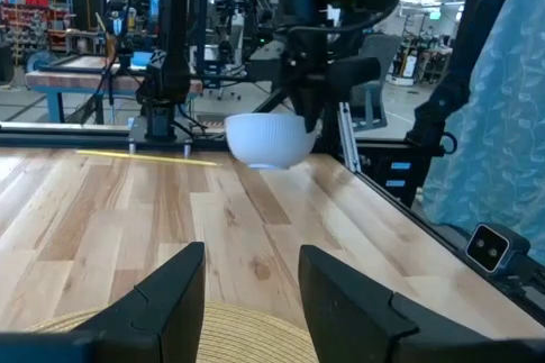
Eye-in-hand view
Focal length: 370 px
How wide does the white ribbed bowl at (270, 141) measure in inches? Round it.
3 inches
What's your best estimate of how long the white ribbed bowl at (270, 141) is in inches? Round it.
5 inches
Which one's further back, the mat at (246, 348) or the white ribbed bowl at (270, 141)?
the white ribbed bowl
